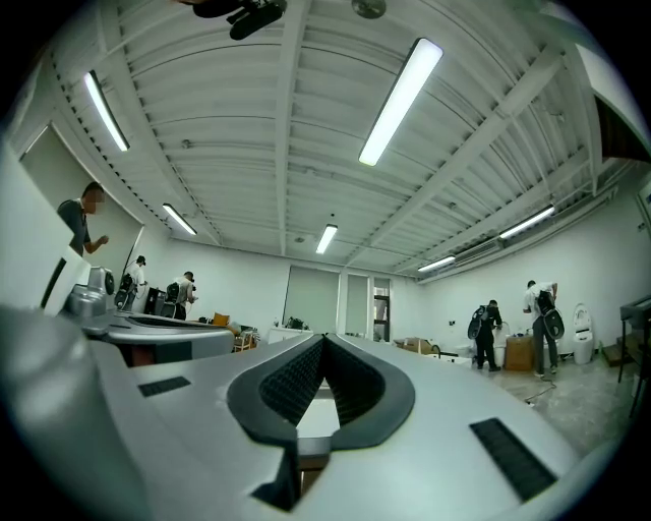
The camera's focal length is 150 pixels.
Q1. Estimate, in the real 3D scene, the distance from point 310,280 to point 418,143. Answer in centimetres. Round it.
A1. 399 centimetres

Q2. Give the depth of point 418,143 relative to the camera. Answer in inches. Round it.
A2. 50 inches

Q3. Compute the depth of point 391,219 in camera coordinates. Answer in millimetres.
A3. 2511 millimetres

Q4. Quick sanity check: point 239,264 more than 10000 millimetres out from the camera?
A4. no

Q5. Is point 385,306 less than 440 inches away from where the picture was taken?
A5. yes

